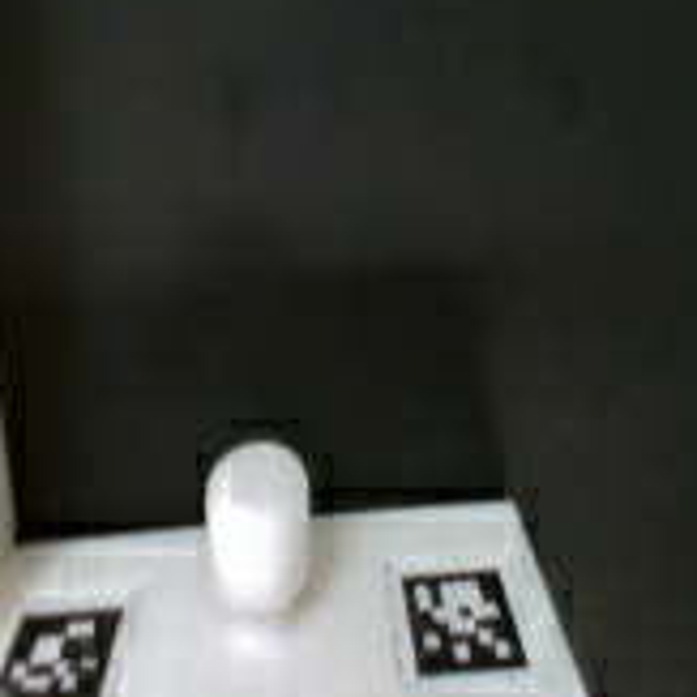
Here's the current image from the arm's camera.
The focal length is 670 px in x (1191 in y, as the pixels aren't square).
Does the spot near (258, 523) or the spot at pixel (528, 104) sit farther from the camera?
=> spot at pixel (528, 104)
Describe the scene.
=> A smooth, rounded white object stands near the far edge of a pale surface, with a square black-and-white patterned marker on either side of it. Everything beyond the surface is dark and plain, and the picture is rather blurry.
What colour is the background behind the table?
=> The background is a very dark grey, almost black.
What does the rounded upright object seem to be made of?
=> Possibly smooth, glossy plastic
